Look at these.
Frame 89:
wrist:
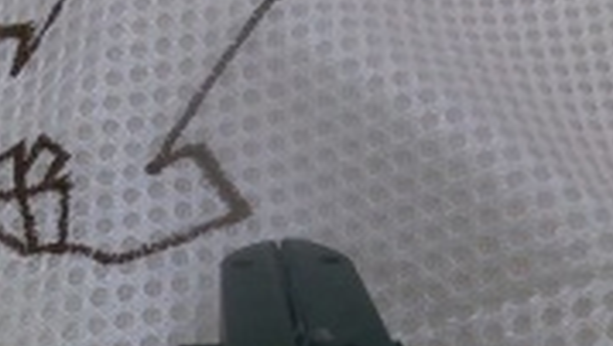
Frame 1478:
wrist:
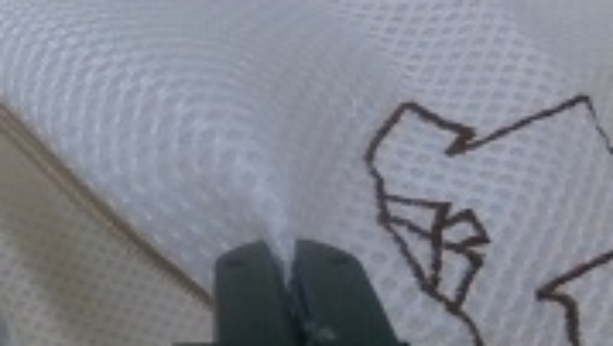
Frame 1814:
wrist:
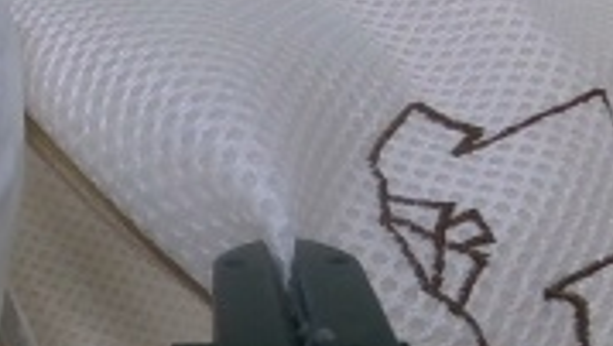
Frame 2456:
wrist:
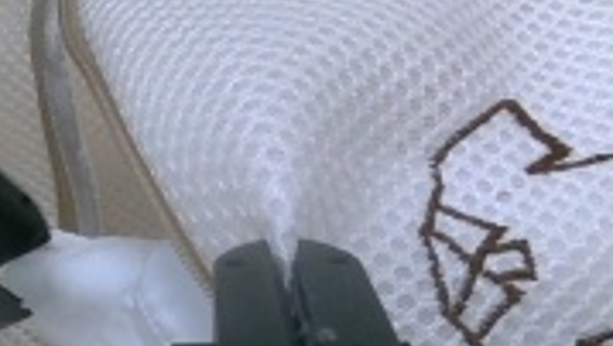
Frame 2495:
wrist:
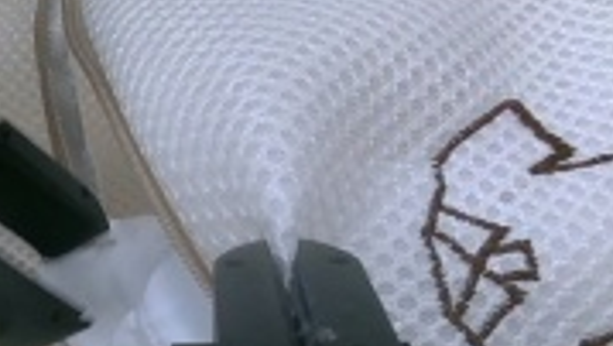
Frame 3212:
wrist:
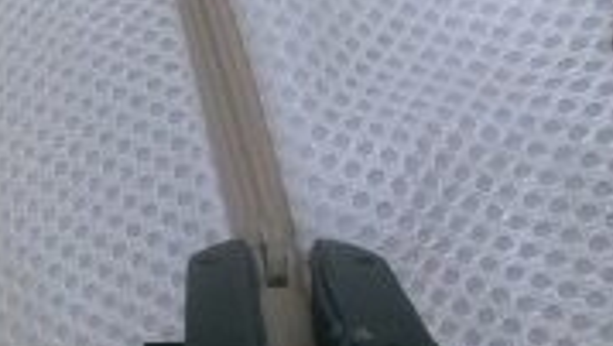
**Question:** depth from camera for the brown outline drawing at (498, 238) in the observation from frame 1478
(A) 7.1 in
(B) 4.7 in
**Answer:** A

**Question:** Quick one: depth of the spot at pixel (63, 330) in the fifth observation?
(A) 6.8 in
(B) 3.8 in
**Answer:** A

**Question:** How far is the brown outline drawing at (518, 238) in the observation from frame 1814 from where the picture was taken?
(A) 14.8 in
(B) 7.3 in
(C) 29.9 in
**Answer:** B

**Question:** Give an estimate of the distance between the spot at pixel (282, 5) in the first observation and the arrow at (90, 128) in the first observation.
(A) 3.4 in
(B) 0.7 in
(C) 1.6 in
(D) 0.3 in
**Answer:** C

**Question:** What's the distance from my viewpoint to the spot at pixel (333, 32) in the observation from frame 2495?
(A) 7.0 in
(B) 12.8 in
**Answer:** A

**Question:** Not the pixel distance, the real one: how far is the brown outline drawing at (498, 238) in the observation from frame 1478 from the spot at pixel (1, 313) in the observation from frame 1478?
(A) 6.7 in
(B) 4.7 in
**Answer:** B

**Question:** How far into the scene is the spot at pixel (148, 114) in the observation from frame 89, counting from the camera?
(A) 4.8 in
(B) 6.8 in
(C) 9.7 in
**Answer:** A

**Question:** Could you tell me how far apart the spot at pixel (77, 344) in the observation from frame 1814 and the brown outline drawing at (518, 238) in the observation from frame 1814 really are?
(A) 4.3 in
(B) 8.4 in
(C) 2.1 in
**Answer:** A

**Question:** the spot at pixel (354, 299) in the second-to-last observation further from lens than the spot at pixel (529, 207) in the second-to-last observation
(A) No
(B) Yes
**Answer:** A

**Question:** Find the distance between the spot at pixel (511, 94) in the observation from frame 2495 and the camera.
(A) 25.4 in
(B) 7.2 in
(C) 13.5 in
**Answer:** B

